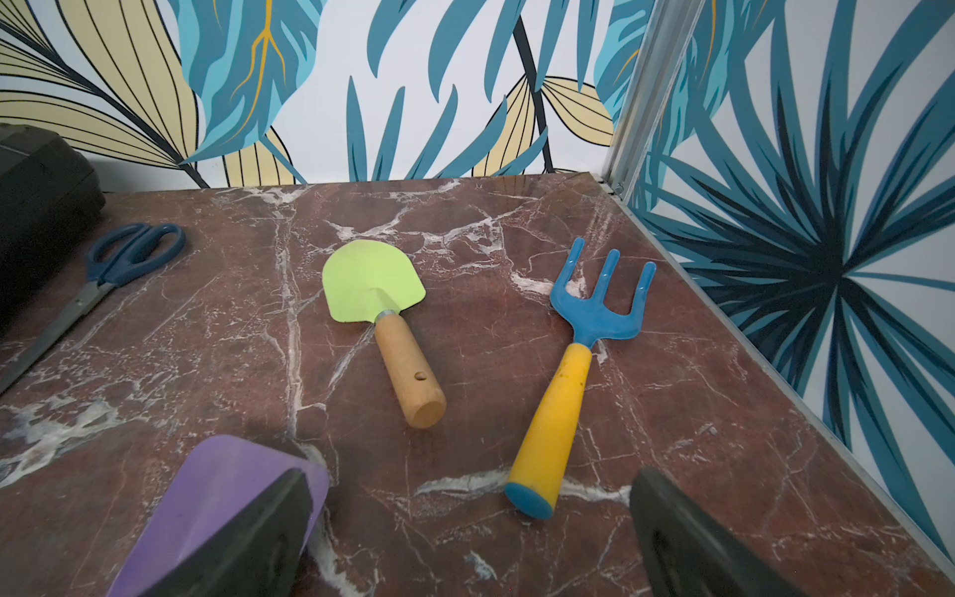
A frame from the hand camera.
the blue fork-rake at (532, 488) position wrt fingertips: right 2.9 cm, down 6.1 cm, forward 4.2 cm
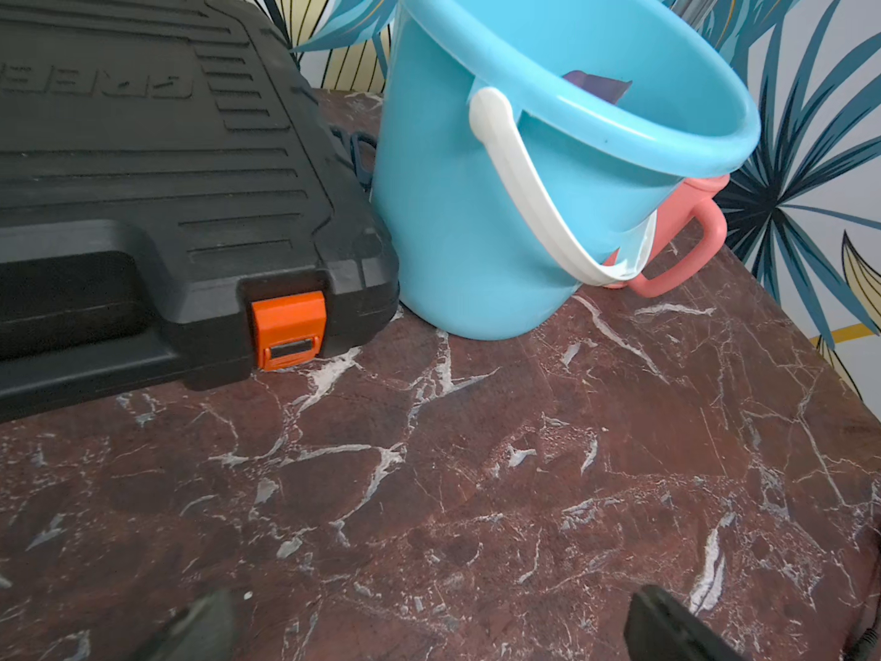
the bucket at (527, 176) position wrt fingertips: right 4.0 cm, up 7.7 cm, forward 12.1 cm
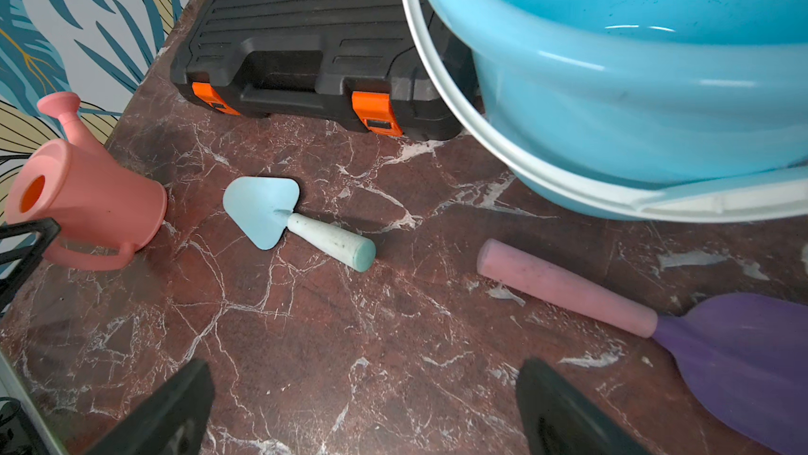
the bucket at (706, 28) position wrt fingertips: right 24.1 cm, up 8.4 cm, forward 18.9 cm
